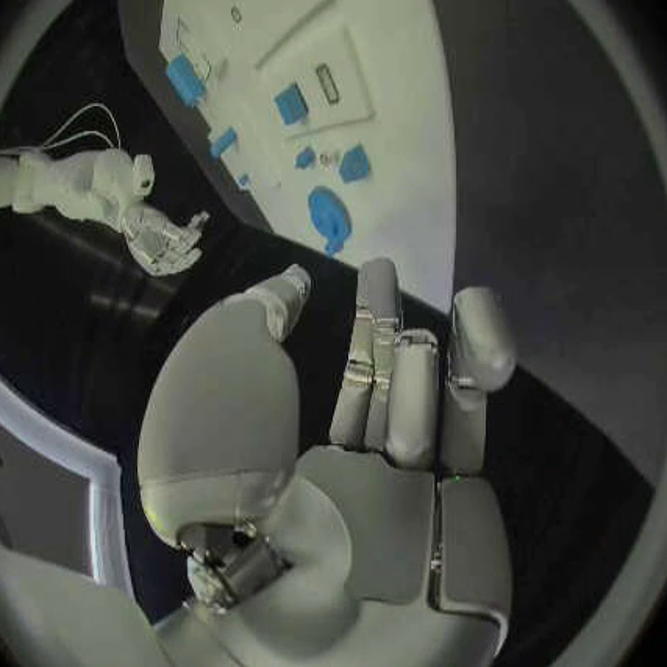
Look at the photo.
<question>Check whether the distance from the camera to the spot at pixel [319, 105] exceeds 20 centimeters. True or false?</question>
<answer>False.</answer>
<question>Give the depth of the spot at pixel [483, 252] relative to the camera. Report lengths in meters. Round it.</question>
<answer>0.14 meters.</answer>
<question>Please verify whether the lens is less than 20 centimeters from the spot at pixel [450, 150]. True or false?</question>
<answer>True.</answer>
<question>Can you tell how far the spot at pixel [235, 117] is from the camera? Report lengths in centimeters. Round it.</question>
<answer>19 centimeters.</answer>
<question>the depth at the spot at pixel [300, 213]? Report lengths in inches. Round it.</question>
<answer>11 inches.</answer>
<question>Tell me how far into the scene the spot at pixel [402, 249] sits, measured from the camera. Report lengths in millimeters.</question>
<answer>200 millimeters.</answer>
